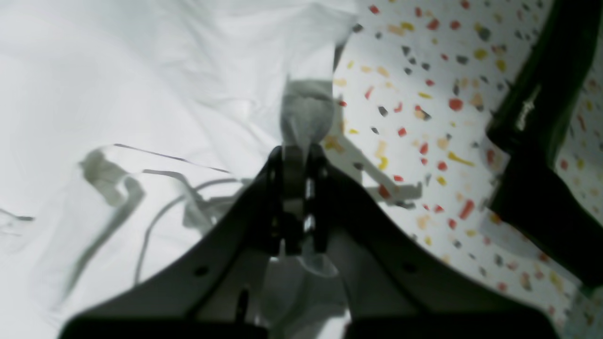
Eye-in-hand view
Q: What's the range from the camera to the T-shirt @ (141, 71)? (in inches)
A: The camera sees the T-shirt @ (141, 71) at a depth of 8.3 inches.
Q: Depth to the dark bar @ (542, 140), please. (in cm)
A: Along the camera's viewing axis, the dark bar @ (542, 140) is 24.4 centimetres out.
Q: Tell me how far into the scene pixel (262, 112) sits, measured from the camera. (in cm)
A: Relative to the camera, pixel (262, 112) sits at a depth of 20.9 centimetres.
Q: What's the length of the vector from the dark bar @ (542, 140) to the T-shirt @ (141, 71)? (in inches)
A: A straight line from the dark bar @ (542, 140) to the T-shirt @ (141, 71) would be 14.5 inches long.
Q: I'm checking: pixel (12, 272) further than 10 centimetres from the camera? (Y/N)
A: Y
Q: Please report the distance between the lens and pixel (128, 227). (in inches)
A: Pixel (128, 227) lies at roughly 7.9 inches from the camera.
